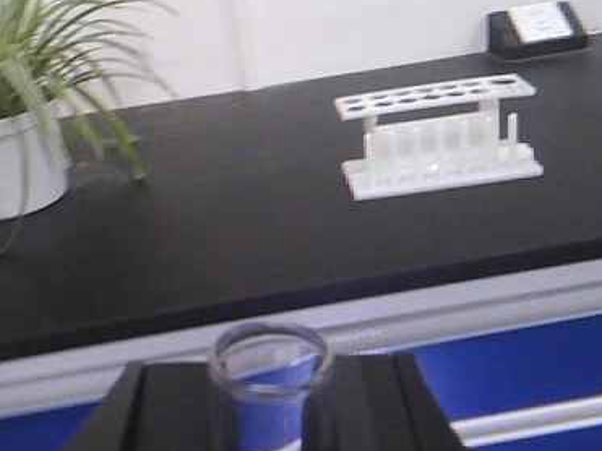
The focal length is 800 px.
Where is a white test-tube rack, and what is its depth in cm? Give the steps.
Position in the image: (458, 150)
Edge pixels: (433, 84), (446, 189)
Size in pixels = sqrt((446 - 433)**2 + (189 - 84)**2) = 106 px
True size ~ 12.4 cm
Distance from the camera = focal length * true size / size in pixels = 800 * 12.4 / 106 = 93.6 cm
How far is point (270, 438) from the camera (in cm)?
10.5
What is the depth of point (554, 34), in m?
1.353
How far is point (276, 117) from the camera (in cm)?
122.6
